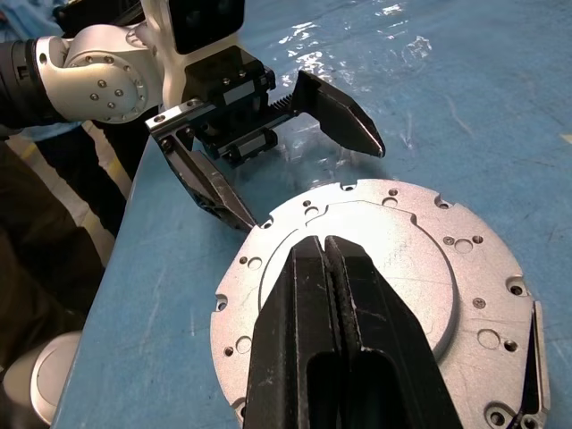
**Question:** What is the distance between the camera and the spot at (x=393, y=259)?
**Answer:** The camera is 10.8 centimeters from the spot at (x=393, y=259).

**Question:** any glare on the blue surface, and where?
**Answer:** Yes, near the top

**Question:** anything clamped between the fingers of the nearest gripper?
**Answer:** No, nothing visible between them

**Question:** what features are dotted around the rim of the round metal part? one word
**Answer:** Holes

